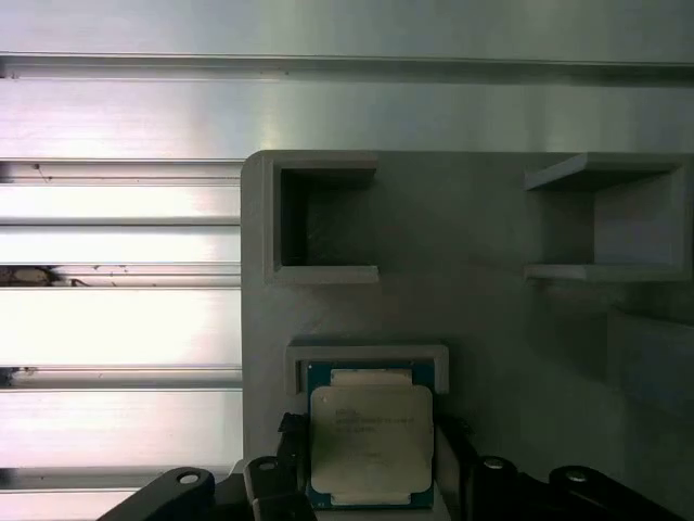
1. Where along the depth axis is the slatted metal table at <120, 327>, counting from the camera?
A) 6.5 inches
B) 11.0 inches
A)
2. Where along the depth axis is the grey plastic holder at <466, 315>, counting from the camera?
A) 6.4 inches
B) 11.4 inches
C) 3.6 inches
A)
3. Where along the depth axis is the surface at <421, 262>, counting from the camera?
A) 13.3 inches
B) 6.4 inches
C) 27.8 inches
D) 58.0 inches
B)
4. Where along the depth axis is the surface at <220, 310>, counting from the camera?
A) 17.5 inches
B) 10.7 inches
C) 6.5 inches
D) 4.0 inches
C)
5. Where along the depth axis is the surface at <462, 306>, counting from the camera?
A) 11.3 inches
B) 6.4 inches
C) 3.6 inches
B)
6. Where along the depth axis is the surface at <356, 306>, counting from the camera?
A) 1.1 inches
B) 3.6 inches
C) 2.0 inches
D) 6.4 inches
D)
